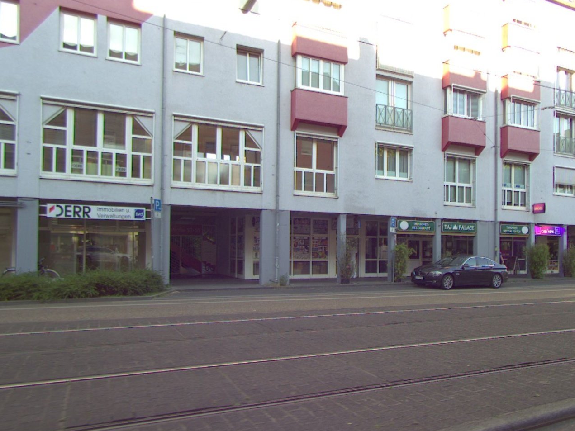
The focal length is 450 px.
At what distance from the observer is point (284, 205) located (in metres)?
19.0

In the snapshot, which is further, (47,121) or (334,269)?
(334,269)

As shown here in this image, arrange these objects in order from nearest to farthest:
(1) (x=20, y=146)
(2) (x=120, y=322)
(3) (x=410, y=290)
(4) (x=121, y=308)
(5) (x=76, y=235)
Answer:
(2) (x=120, y=322), (4) (x=121, y=308), (1) (x=20, y=146), (3) (x=410, y=290), (5) (x=76, y=235)

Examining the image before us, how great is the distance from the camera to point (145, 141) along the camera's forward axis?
56.4ft

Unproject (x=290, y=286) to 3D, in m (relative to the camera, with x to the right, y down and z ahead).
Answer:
(0.13, 2.85, 18.33)

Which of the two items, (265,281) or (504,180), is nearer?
(265,281)

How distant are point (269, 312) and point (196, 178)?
1002 cm

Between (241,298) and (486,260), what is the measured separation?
12.4 meters

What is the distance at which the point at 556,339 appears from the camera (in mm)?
6762

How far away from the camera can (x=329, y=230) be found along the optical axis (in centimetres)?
2325

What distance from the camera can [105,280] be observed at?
45.9 feet

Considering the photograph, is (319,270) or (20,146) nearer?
(20,146)

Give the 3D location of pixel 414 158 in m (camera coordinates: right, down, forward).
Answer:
(6.26, -2.69, 21.98)

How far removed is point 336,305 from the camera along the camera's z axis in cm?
1166

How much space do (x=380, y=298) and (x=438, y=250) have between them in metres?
9.39

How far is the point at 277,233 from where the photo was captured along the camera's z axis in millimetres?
18879

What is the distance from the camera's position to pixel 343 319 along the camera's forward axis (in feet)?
28.2

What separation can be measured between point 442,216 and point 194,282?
42.7 feet

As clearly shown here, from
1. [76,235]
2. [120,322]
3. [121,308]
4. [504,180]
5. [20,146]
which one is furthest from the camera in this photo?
[504,180]

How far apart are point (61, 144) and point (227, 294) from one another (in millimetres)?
7617

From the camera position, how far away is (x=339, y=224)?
66.0 ft

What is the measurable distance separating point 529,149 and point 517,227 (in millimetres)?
4245

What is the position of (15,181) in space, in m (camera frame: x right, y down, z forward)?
(-9.02, -1.07, 15.10)
